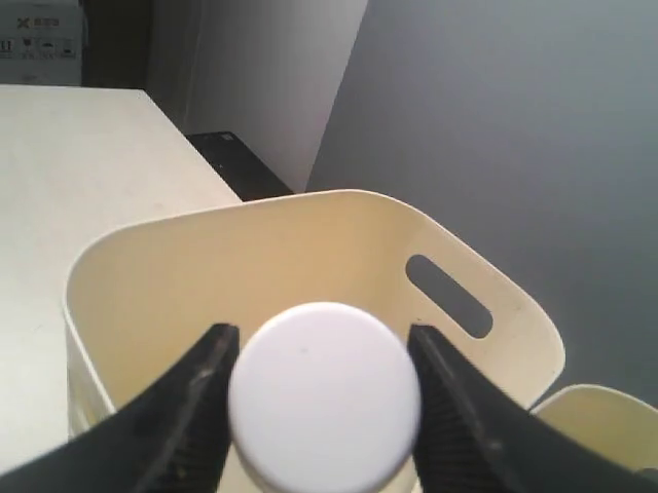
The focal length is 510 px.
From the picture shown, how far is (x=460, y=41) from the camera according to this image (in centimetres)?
71.8

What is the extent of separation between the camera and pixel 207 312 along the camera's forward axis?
0.339 m

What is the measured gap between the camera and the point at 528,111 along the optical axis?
654 mm

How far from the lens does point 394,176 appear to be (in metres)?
0.850

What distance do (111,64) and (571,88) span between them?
1499 mm

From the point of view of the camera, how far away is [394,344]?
0.310 ft

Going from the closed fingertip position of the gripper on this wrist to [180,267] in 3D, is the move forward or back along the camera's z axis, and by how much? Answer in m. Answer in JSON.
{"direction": "forward", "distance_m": 0.178}

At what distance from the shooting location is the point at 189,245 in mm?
295

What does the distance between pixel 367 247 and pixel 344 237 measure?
22 millimetres

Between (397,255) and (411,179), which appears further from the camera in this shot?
(411,179)

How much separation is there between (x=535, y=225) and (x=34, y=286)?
57.0cm

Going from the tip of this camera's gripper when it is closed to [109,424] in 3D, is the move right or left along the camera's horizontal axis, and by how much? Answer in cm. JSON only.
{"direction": "left", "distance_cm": 2.9}

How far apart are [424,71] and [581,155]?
10.65 inches

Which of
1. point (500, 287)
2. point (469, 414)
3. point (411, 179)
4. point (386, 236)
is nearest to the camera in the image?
point (469, 414)

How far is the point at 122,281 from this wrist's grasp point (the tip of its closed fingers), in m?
0.182

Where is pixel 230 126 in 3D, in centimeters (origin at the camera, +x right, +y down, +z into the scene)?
(-26.0, -26.5, 136.1)

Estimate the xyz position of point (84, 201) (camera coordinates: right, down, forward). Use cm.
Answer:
(-24.1, -2.4, 50.6)

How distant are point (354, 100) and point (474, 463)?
0.871 metres

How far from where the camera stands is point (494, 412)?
0.246 feet

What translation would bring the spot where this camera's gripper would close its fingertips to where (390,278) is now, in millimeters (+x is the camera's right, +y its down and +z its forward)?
(50, 11, 285)

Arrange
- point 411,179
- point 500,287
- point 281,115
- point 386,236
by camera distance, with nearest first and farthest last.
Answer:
point 500,287
point 386,236
point 411,179
point 281,115

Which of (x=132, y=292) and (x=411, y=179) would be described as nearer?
(x=132, y=292)

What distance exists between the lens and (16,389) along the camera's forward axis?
323 mm

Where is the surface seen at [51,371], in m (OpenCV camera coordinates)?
(-0.184, 0.097, 0.341)

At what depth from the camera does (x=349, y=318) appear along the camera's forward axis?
0.096 m

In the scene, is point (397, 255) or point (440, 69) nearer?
point (397, 255)

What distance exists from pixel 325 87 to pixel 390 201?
0.693 meters
